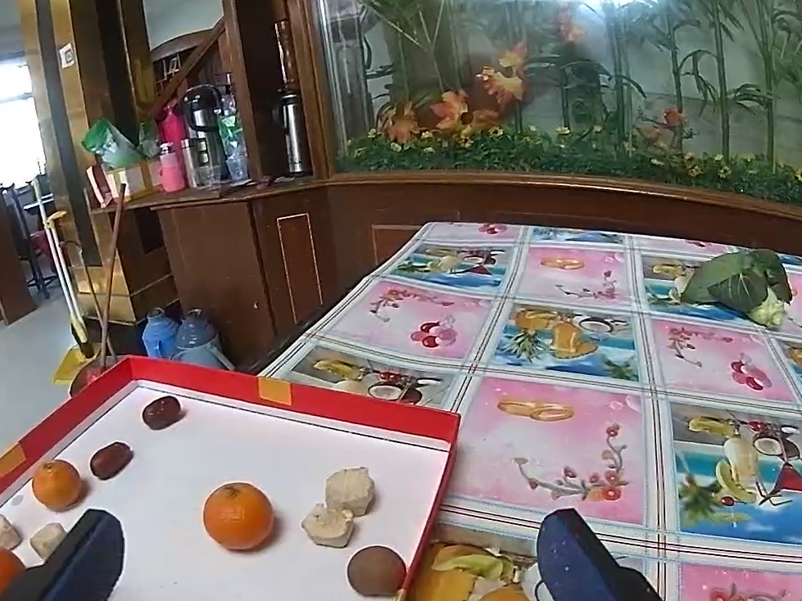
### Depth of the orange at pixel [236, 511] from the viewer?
0.232 metres

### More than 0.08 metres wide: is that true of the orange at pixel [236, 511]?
no

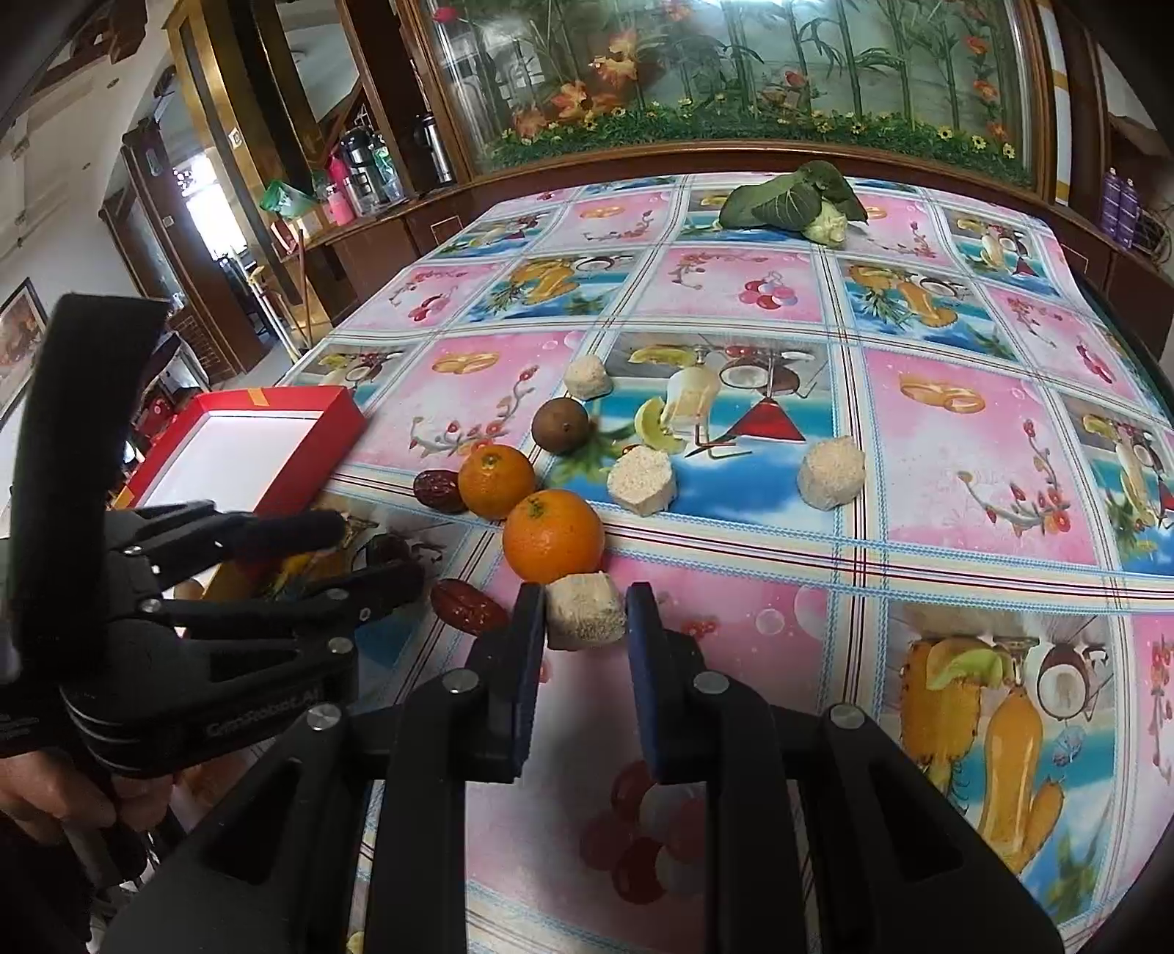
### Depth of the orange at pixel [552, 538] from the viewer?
0.143 metres

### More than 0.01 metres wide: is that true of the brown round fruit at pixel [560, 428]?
yes

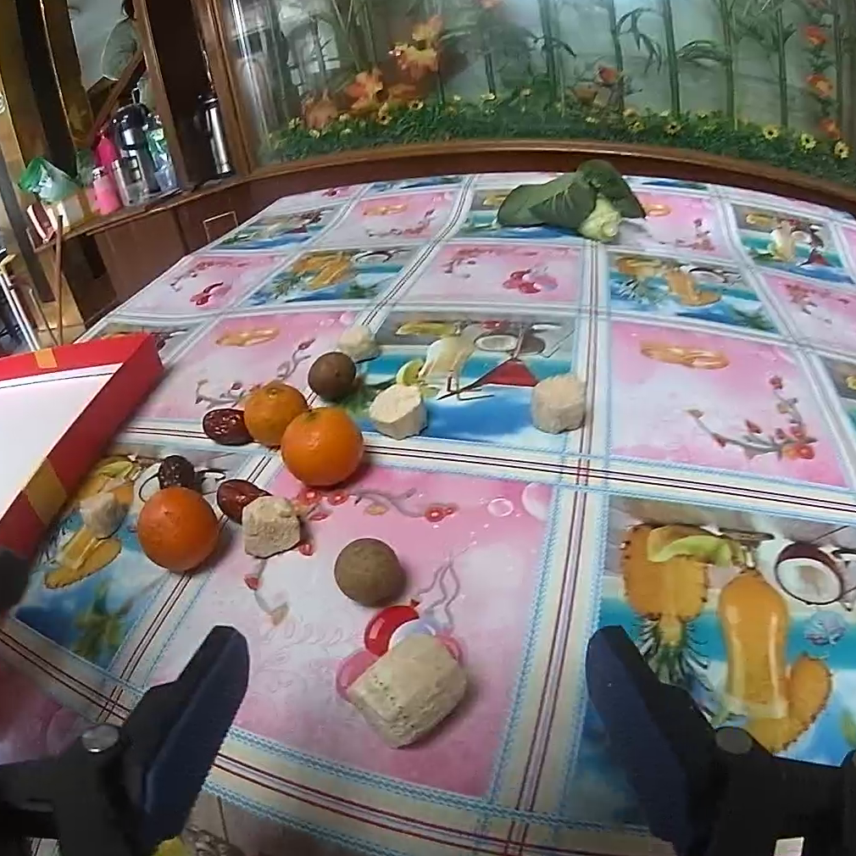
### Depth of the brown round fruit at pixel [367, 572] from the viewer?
0.166 metres

